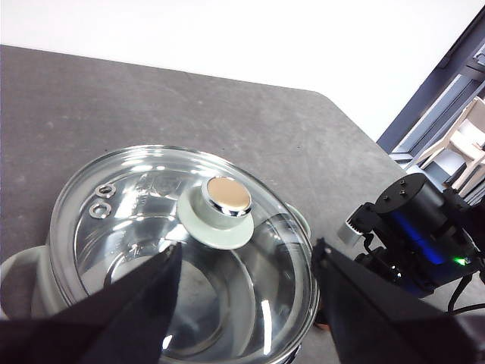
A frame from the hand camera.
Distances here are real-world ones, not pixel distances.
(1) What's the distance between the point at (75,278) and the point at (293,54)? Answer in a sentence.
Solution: It comes to 916 mm.
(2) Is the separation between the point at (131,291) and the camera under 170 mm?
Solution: yes
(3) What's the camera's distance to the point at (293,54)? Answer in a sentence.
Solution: That's 1006 mm.
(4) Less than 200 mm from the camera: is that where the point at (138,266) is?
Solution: yes
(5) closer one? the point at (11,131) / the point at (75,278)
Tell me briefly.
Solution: The point at (75,278), I think.
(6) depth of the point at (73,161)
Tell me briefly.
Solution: Estimated at 495 mm.
